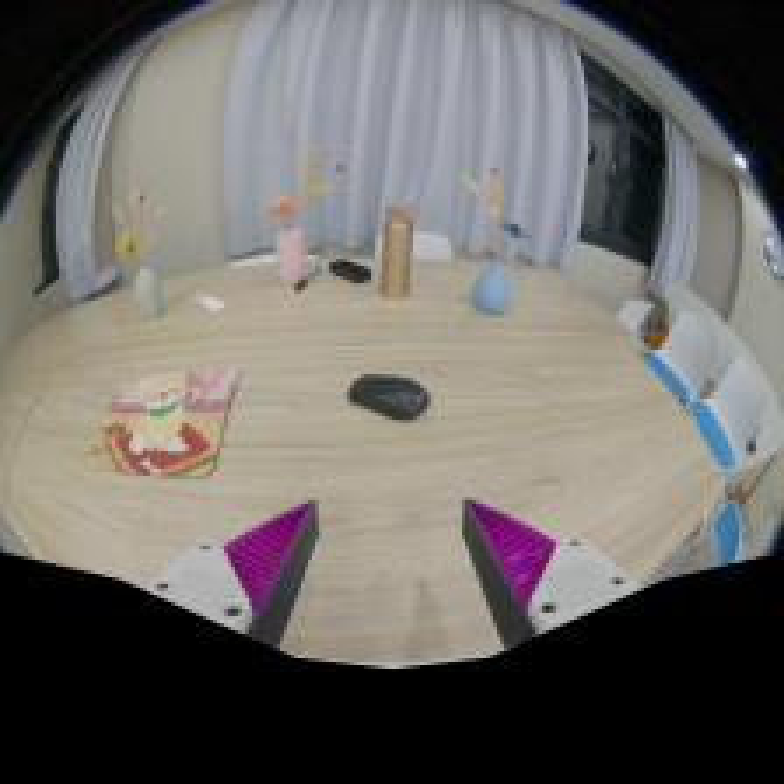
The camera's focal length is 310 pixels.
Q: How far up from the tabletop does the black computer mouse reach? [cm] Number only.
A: 3
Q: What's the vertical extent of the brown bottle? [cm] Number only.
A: 21
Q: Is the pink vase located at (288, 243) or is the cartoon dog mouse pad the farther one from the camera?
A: pink vase
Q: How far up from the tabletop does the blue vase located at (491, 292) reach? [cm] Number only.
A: 11
